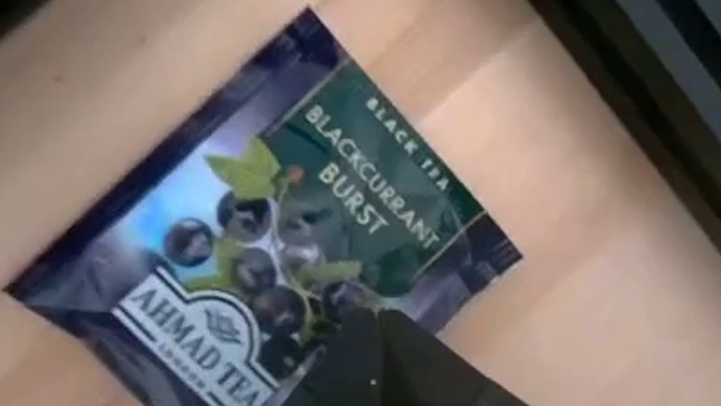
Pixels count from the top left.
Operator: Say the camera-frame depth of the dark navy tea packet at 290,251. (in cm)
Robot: around 11.1 cm
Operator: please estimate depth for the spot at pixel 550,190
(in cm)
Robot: around 12.7 cm
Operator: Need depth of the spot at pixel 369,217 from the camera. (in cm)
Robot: around 11.6 cm
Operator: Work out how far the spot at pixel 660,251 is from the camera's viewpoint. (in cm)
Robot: around 13.4 cm
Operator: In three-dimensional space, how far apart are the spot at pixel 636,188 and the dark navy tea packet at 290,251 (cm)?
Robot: around 7.8 cm
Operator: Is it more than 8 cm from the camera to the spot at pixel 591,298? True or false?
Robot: true
